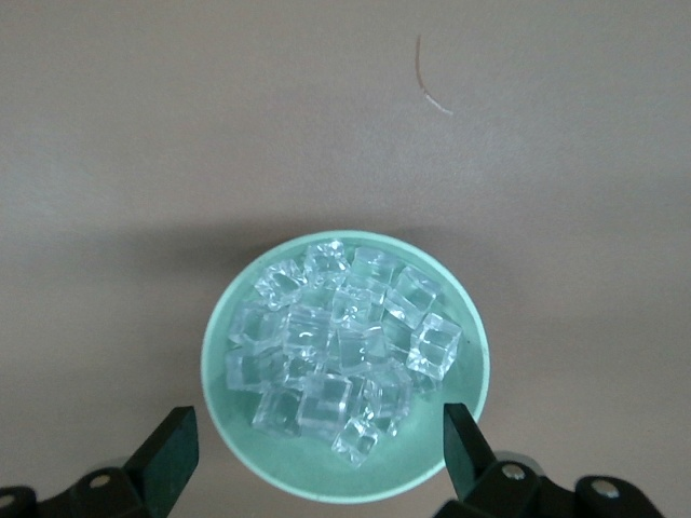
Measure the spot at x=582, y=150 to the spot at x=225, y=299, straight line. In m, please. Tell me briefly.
The spot at x=225, y=299 lies at a distance from the spot at x=582, y=150 of about 0.206 meters.
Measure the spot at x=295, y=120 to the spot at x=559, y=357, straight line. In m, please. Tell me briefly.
The spot at x=559, y=357 lies at a distance from the spot at x=295, y=120 of about 0.207 meters.
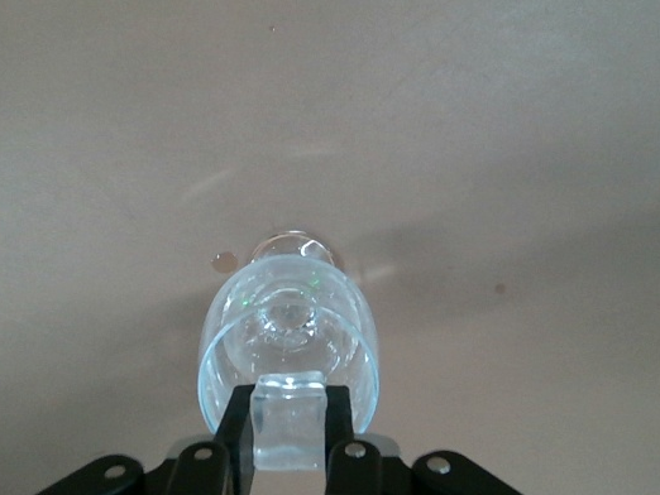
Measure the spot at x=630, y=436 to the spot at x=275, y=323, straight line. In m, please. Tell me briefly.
The spot at x=275, y=323 lies at a distance from the spot at x=630, y=436 of about 0.363 meters.
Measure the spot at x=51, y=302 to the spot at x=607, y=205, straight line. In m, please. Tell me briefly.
The spot at x=607, y=205 lies at a distance from the spot at x=51, y=302 of about 0.425 meters.
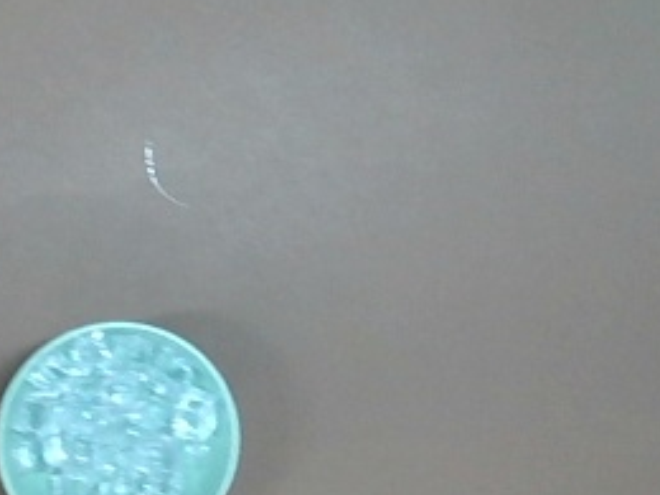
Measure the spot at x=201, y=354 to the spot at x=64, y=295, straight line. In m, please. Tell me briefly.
The spot at x=64, y=295 lies at a distance from the spot at x=201, y=354 of about 0.089 meters.
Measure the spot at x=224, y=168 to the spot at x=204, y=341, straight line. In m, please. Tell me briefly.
The spot at x=204, y=341 lies at a distance from the spot at x=224, y=168 of about 0.105 meters.
